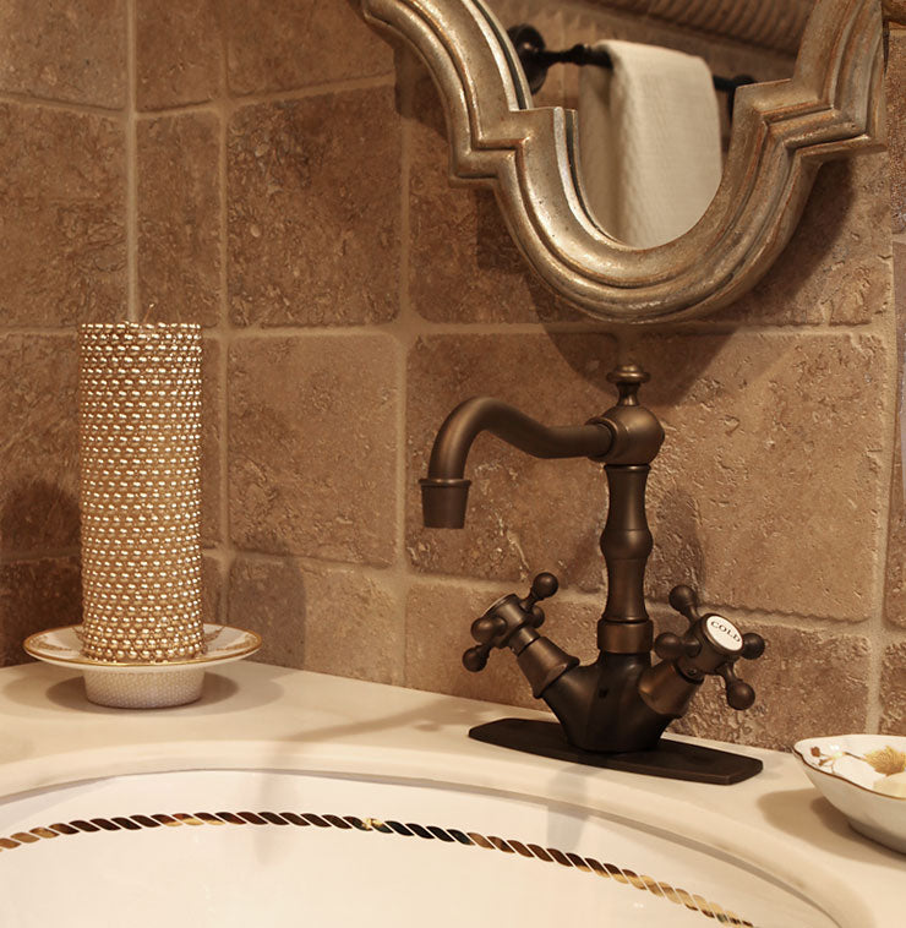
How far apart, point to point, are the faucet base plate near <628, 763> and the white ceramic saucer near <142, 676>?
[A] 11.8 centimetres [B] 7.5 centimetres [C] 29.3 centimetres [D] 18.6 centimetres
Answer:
[C] 29.3 centimetres
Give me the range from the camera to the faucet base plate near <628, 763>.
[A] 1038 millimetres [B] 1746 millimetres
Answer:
[A] 1038 millimetres
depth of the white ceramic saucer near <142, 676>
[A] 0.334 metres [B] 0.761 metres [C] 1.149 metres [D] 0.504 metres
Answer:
[C] 1.149 metres
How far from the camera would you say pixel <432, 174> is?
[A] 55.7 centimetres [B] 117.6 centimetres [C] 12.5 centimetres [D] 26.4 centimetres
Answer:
[B] 117.6 centimetres
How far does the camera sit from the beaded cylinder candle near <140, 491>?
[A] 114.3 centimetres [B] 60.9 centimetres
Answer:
[A] 114.3 centimetres
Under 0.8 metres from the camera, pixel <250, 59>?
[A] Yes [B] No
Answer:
[B] No
